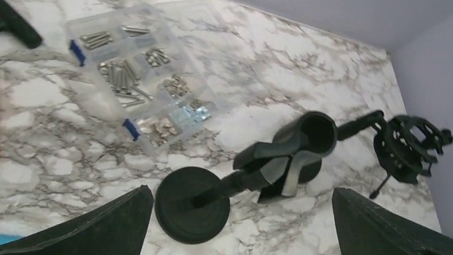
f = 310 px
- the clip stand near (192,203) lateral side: Left
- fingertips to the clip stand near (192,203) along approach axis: 14.7 cm
